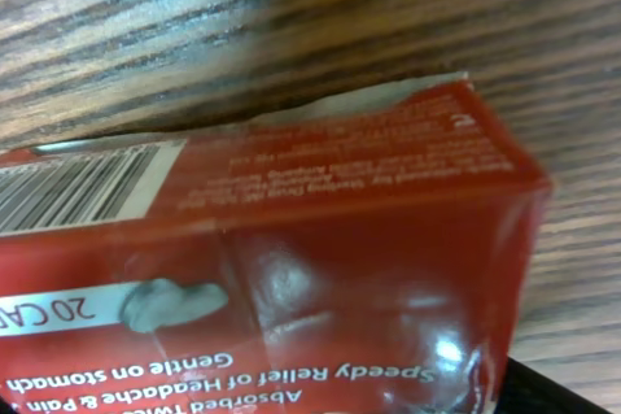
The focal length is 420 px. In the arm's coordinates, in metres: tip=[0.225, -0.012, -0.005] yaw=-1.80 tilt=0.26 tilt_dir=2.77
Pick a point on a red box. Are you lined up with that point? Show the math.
Red box: pixel (231, 291)
Spot straight below the gripper: (266, 349)
Error right in the image ≈ -0.002 m
Error up in the image ≈ 0.054 m
Image right, in the arm's axes = (cos(yaw), sin(yaw)) = (cos(-1.80), sin(-1.80)) = (-0.227, -0.974)
Image up, in the arm's axes = (-sin(yaw), cos(yaw)) = (0.974, -0.227)
Move = error right * image right + error up * image up = -0.002 * (-0.227, -0.974) + 0.054 * (0.974, -0.227) = (0.053, -0.010) m
New position = tip + move = (0.225, -0.012) + (0.053, -0.010) = (0.278, -0.022) m
Distance to move = sqrt(0.053^2 + (-0.010)^2) = 0.054 m
Lined up (within 0.02 m)? 0.054 >= 0.02, so no
